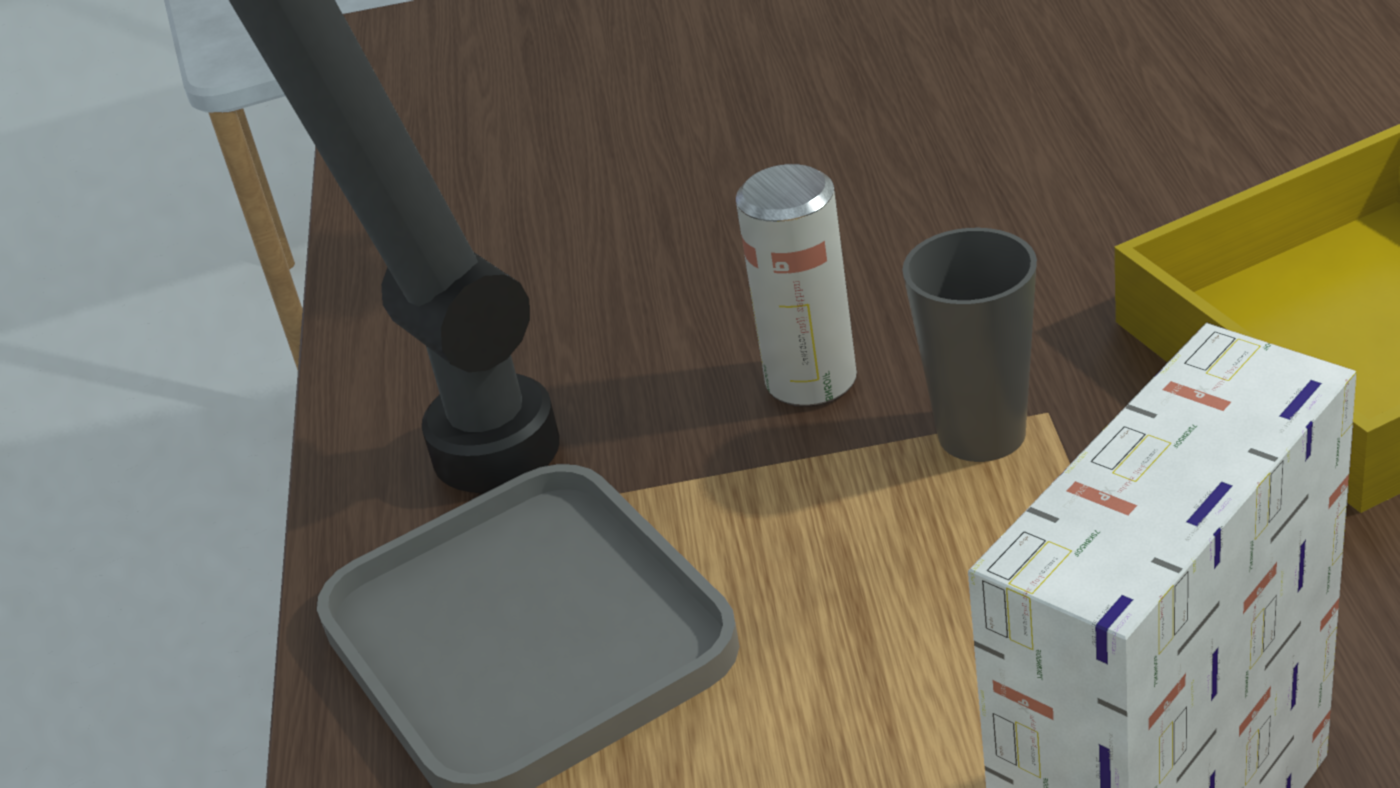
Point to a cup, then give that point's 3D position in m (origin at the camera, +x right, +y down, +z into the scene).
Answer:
(974, 336), at (0.139, -0.029, 0.977)

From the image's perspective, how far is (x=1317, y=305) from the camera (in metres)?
1.10

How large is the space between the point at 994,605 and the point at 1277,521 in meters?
0.12

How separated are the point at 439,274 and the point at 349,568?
16.4 cm

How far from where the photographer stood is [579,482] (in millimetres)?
1059

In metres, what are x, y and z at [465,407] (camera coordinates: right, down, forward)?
(-0.129, 0.007, 1.058)

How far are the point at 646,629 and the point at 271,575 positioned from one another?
1.19m

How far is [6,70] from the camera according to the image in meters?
3.19

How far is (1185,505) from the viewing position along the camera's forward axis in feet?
2.21

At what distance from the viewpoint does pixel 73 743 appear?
1.92 m

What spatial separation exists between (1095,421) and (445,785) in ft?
1.33

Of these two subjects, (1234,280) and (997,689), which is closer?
(997,689)

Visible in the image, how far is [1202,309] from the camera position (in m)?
1.03

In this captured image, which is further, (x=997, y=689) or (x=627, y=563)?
(x=627, y=563)

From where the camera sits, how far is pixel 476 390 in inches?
41.34

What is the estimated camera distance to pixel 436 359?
1044mm

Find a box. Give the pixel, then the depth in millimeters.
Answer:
(1176, 585), 648 millimeters

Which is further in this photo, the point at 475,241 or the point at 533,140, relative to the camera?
the point at 533,140

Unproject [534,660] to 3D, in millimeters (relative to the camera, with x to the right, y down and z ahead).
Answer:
(-83, 134, 965)
